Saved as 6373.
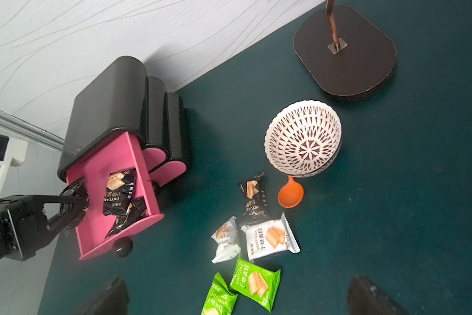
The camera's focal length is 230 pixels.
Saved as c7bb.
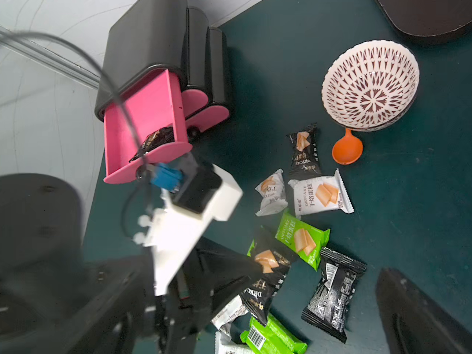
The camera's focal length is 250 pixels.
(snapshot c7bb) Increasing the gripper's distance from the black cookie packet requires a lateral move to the left.
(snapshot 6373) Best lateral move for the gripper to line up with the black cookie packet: left.
